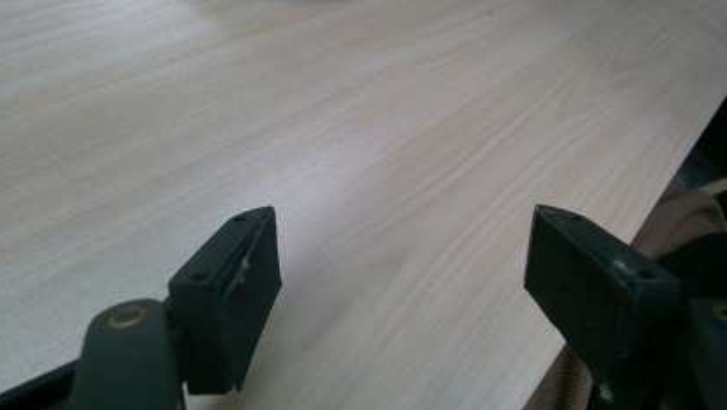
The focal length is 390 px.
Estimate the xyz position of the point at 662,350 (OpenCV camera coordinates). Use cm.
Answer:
(5.2, 2.5, 6.5)

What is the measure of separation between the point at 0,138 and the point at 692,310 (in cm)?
18.9

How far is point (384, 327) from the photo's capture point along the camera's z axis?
0.14 m

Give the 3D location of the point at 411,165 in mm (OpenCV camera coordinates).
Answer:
(22, -18, 174)

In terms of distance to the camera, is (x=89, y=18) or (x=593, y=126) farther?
(x=593, y=126)

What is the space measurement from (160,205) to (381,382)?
0.320 feet

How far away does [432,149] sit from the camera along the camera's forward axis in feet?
0.59

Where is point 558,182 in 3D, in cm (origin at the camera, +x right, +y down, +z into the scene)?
(10.1, -1.1, 19.8)

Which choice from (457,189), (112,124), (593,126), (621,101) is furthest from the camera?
(621,101)

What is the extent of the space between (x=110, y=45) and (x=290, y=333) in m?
0.13

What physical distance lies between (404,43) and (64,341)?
192 mm

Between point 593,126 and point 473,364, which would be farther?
point 593,126

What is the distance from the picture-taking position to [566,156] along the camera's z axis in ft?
0.68

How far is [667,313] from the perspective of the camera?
6.4 cm

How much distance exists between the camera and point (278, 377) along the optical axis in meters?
0.12

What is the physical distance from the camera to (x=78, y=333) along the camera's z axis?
11.1 centimetres

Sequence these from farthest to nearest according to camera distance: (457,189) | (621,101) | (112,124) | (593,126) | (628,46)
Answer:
(628,46), (621,101), (593,126), (457,189), (112,124)

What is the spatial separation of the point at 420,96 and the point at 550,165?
7.9 centimetres

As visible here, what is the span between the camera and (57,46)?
0.14 meters

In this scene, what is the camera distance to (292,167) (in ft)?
0.51

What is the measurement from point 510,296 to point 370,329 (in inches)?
2.52

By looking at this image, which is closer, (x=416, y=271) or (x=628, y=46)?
(x=416, y=271)

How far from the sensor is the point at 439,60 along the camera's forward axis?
20.9 cm
